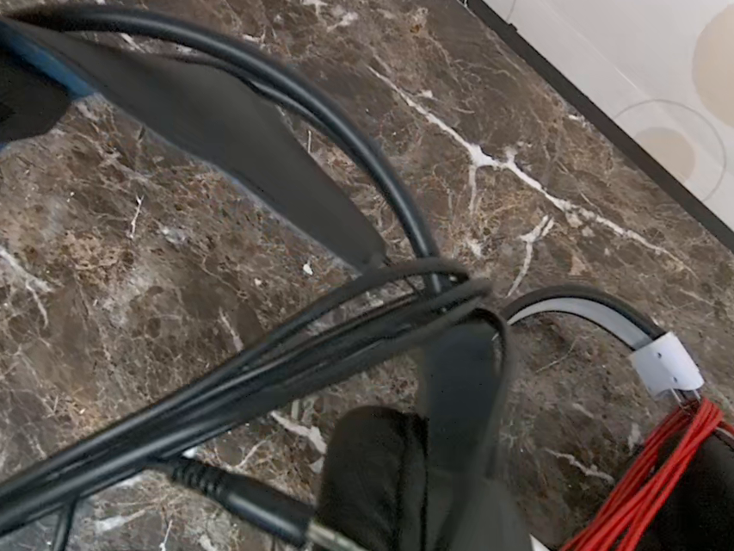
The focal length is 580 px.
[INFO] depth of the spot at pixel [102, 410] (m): 0.327
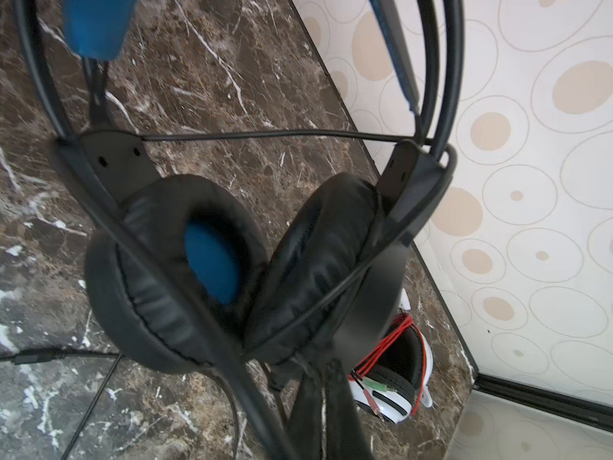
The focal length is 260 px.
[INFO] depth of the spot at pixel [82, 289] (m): 0.291
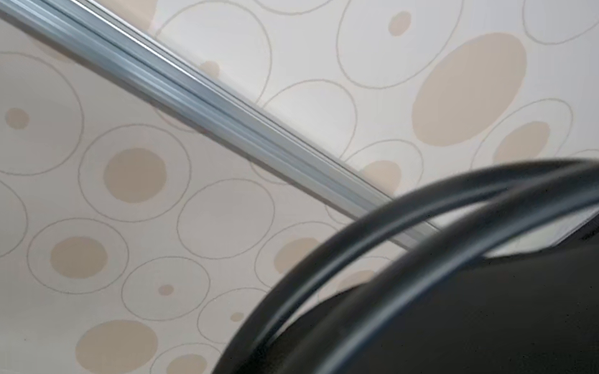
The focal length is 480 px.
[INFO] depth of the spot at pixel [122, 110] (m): 0.385
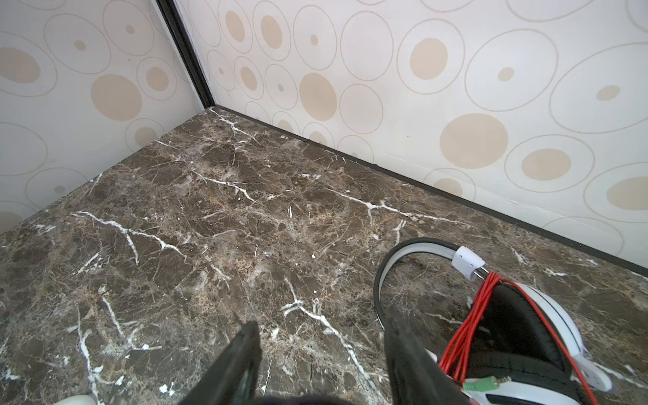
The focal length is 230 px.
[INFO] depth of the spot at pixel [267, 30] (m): 0.494
